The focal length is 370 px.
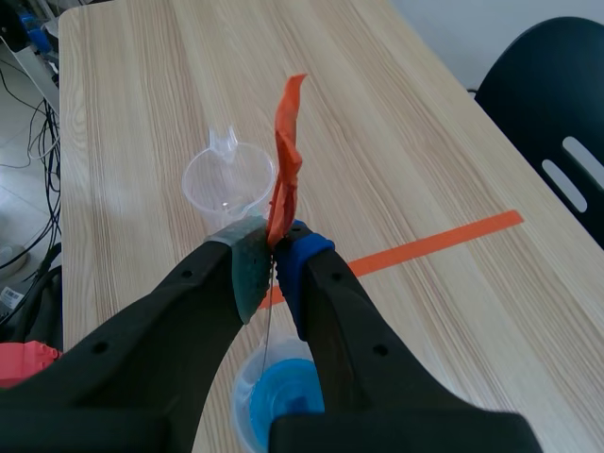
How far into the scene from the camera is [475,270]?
0.41m

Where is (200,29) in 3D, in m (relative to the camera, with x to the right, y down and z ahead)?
(-0.192, -0.348, 0.652)

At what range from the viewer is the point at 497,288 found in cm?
40.3

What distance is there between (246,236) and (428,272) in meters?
0.34

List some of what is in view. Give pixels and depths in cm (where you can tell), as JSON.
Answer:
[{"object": "blue beaker", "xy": [278, 397]}, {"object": "orange cloth", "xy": [285, 160], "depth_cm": 9.7}]

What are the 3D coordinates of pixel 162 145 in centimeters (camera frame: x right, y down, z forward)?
(-20.2, -11.0, 51.2)

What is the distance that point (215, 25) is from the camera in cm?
65.9

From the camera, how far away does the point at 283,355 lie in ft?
1.21

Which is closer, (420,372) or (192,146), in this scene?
(420,372)

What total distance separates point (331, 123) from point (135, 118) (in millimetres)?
288

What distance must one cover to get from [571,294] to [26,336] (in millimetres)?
766

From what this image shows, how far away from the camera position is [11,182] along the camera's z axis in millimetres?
1364

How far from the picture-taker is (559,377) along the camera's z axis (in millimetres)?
355

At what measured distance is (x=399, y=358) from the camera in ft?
0.21

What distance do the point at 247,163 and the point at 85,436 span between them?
381 millimetres

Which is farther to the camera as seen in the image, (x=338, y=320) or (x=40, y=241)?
(x=40, y=241)

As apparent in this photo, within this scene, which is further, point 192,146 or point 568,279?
point 192,146

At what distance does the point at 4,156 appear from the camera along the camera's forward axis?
56.40 inches
